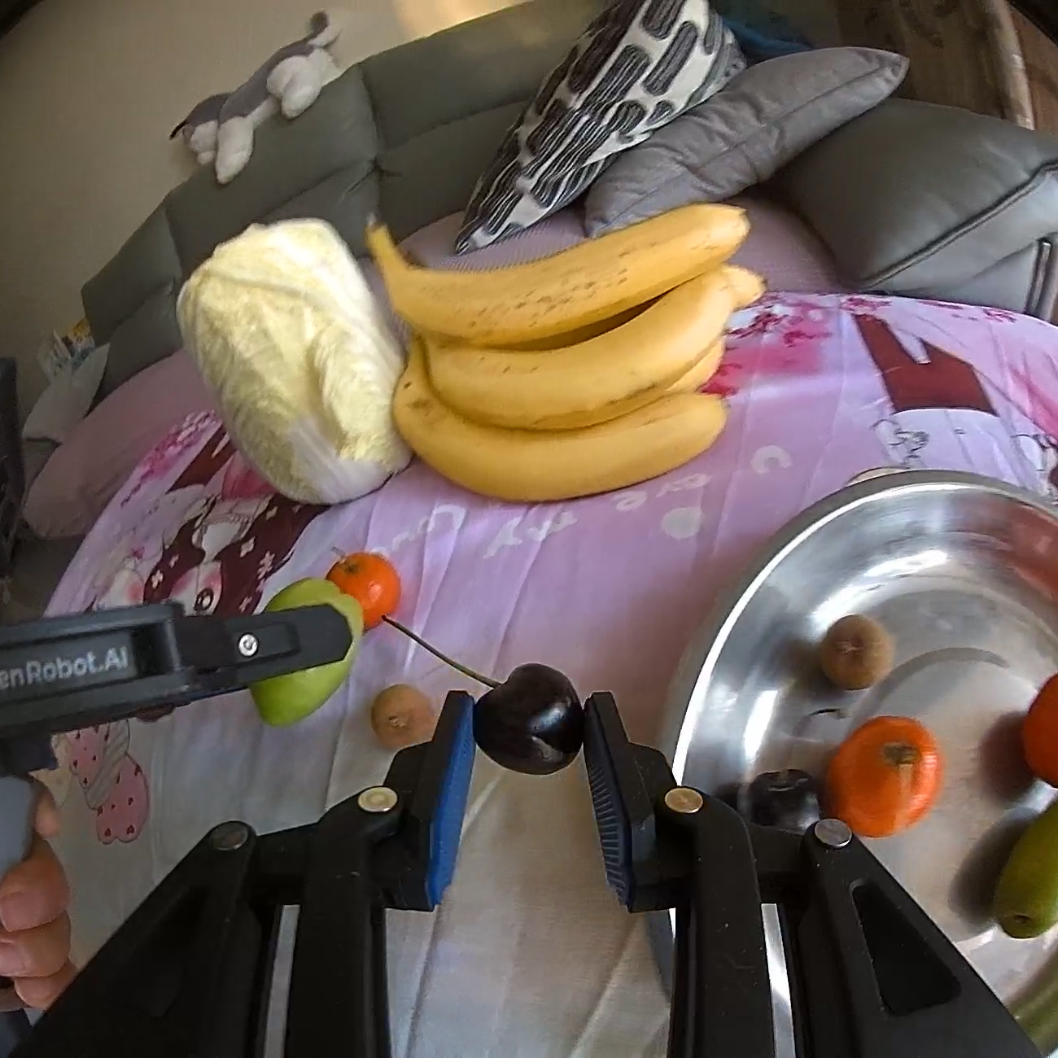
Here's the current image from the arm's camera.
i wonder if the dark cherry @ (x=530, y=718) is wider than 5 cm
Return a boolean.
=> false
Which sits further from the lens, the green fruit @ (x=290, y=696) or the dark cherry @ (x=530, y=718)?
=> the green fruit
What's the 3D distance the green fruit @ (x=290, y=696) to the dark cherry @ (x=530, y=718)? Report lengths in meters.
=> 0.086 m
